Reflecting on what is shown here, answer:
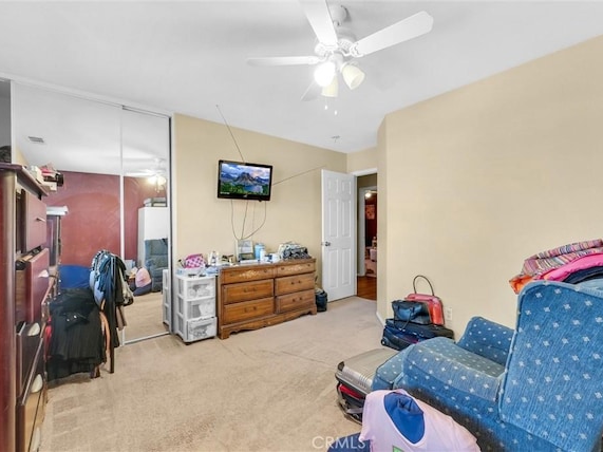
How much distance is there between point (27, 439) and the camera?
1.15m

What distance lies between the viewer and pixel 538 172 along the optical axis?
2220mm

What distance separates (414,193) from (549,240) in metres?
1.21

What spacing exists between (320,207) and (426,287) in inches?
87.1

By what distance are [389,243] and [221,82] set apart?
2.45m

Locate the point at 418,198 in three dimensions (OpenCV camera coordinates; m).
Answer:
(1.27, -0.30, 3.01)

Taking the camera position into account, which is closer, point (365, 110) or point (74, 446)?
point (74, 446)

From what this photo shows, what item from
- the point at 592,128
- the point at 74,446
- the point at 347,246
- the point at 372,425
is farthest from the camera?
the point at 347,246

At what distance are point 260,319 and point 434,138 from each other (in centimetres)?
277

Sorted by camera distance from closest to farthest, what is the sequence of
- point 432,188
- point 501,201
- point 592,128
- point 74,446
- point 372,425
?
point 372,425 → point 74,446 → point 592,128 → point 501,201 → point 432,188

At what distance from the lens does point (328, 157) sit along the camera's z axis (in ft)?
15.5

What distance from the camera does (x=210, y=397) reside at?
1994mm

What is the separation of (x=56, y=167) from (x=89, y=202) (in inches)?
15.8

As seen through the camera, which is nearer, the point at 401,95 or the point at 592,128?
the point at 592,128

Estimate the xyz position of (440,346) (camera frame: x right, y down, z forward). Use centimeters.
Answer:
(74, 64, 147)

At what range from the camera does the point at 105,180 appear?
284 cm

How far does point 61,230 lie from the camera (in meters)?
2.61

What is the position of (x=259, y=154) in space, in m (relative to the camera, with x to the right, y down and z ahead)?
(-0.59, -1.00, 3.88)

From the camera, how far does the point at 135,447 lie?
1564mm

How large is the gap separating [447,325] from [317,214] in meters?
2.51

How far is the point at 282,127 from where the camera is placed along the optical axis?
368 centimetres

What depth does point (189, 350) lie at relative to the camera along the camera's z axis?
2765mm
